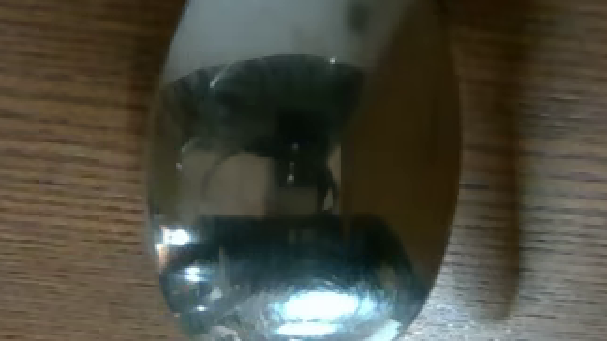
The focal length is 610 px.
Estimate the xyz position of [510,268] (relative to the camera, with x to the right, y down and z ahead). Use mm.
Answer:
(35, 17, 105)

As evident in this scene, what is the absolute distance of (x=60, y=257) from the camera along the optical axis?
0.097 m

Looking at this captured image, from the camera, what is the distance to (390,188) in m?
0.080

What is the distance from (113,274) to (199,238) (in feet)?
0.096

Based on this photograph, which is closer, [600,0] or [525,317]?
[600,0]

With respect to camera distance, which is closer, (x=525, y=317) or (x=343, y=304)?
(x=343, y=304)

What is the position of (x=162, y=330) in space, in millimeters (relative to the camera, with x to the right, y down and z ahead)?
(-25, 29, 105)

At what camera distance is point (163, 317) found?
0.340 feet

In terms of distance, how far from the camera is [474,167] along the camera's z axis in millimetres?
96

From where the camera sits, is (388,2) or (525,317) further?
(525,317)

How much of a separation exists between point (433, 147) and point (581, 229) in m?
0.036

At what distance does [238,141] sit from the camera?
0.251ft

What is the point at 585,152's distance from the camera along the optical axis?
0.096 meters

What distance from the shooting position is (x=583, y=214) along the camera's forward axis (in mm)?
101

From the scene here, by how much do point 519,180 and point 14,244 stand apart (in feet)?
0.267

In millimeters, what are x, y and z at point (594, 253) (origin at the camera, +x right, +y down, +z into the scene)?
(49, 14, 105)

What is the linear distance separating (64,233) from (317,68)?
5.0cm

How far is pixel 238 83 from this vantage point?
0.249 ft

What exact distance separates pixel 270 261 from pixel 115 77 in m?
0.034

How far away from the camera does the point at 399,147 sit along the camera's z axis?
8.1cm

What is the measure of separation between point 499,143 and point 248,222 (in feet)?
0.138
